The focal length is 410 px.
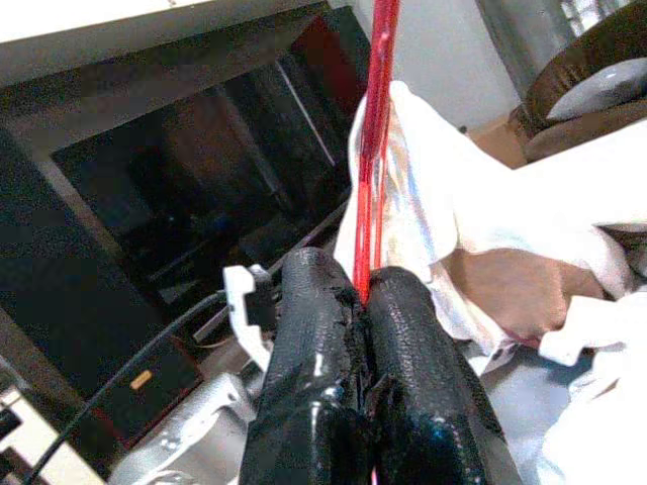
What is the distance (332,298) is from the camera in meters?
0.073

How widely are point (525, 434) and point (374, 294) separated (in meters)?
0.255

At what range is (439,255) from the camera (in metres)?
0.262

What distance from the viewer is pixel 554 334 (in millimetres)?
269

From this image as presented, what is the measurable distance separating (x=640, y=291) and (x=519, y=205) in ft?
0.358

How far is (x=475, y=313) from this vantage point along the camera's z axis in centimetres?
29.8

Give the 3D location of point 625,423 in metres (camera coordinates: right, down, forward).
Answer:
(0.157, 0.095, 0.210)

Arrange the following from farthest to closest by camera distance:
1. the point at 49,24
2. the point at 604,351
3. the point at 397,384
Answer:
the point at 49,24 → the point at 604,351 → the point at 397,384

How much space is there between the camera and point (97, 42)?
0.976 metres

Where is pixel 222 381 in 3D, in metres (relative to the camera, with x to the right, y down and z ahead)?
(-0.069, 0.100, 0.287)

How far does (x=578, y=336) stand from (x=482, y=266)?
0.073 metres

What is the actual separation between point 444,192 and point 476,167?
30 mm

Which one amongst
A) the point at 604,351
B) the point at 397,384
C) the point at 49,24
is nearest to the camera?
the point at 397,384

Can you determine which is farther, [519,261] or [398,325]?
[519,261]

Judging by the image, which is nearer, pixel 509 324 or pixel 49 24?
pixel 509 324

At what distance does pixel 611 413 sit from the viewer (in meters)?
0.217

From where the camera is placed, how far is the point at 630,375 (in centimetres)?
23.1

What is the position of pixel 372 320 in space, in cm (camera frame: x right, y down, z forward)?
(1.0, 1.5, 7.7)

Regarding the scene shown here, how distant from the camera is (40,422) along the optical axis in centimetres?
88.5

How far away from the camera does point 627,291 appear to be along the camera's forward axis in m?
0.279

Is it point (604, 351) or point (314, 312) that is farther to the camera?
point (604, 351)

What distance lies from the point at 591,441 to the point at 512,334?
0.094 m

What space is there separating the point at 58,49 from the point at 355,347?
1.123 metres
